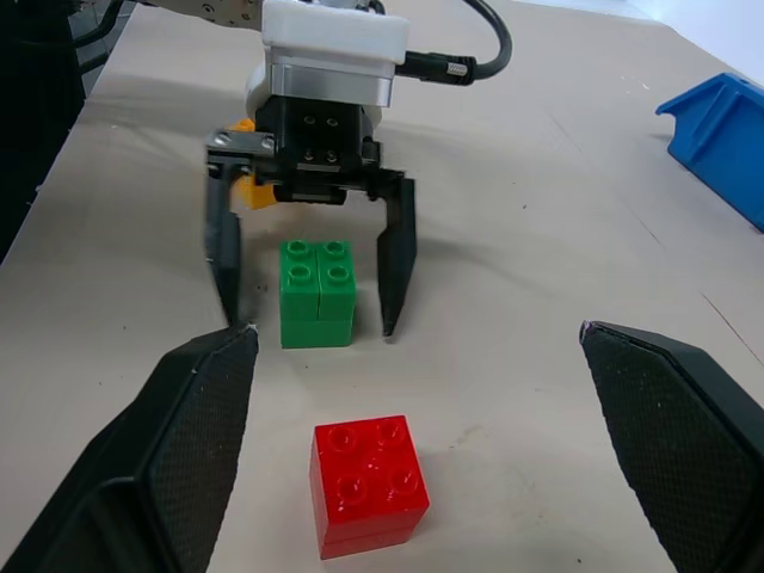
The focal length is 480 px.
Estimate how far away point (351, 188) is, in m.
0.231
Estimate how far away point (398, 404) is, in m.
0.207
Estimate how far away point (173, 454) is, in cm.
6.2
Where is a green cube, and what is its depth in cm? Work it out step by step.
Pixel: (332, 256)
Endpoints: (334, 241), (337, 320)
Size in pixels = √((337 − 334)² + (320 − 241)²) = 79 px
True size ≈ 3.5 cm
Depth = focal length × true size ÷ size in pixels = 480 × 3.5 ÷ 79 = 21.3 cm
